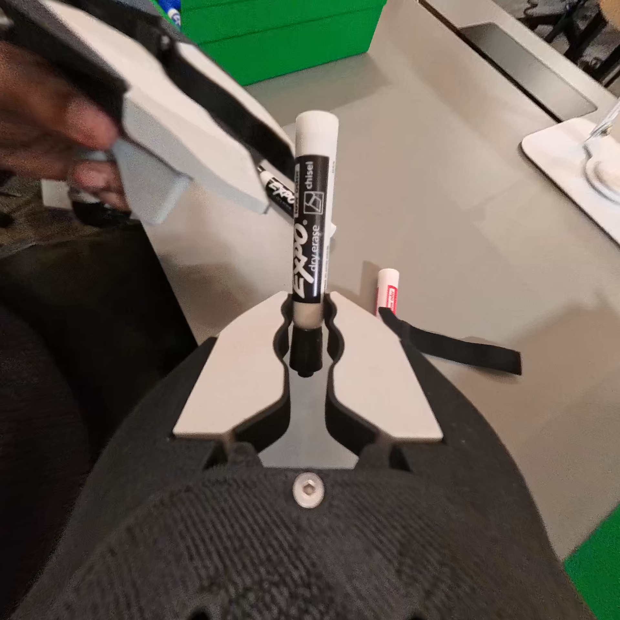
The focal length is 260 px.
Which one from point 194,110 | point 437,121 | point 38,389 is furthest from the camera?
point 437,121

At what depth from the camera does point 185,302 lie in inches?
8.57

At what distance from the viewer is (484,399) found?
8.71 inches

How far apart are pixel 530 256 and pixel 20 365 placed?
0.462 meters

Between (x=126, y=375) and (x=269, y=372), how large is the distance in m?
0.229

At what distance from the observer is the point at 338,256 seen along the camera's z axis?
0.255m

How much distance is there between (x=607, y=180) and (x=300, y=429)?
0.487 metres

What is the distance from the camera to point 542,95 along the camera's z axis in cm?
41.7

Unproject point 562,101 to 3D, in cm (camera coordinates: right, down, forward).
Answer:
(40.5, -33.4, 41.7)

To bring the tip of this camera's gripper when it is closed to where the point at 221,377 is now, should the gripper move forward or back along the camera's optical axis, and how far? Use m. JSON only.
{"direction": "back", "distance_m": 0.066}

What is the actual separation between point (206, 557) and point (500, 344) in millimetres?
280

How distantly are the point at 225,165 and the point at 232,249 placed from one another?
147mm

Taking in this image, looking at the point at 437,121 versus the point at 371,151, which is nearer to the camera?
the point at 371,151

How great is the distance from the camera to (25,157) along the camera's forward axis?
141 millimetres

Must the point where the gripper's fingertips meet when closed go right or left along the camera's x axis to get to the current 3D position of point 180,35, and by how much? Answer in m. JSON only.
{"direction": "left", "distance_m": 0.070}

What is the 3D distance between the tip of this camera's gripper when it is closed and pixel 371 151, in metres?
0.262

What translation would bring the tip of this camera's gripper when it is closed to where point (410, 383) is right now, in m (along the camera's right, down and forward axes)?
(0.031, 0.029, -0.067)

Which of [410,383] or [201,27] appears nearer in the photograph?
[410,383]

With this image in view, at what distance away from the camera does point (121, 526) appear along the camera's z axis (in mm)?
45

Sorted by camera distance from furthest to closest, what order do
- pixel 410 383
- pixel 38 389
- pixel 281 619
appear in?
pixel 38 389, pixel 410 383, pixel 281 619

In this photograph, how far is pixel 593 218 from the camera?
0.323m

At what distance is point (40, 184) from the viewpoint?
103.3cm

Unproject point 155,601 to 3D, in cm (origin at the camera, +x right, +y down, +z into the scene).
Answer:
(-2.3, 4.2, 3.8)

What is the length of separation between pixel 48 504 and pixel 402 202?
38.2cm

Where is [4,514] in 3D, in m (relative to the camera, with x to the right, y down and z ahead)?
(-0.166, 0.112, 0.142)

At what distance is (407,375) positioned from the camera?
0.267 feet

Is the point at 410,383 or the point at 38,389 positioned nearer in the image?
the point at 410,383
